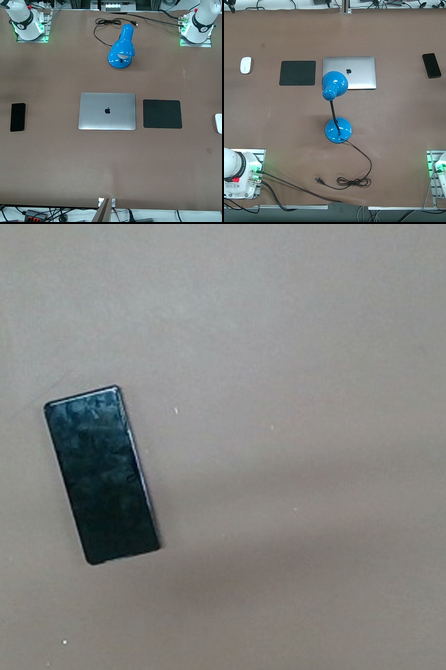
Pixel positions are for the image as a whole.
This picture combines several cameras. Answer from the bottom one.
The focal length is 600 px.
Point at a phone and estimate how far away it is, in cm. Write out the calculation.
Location: (102, 473)
Edges: (80, 395), (124, 557)
Size in pixels = sqrt((124 - 80)**2 + (557 - 395)**2) = 168 px
Real size ~ 15.5 cm
Depth = focal length * real size / size in pixels = 600 * 15.5 / 168 = 55.4 cm
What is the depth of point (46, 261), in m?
0.53
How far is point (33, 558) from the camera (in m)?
0.57
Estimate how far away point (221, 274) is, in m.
0.53
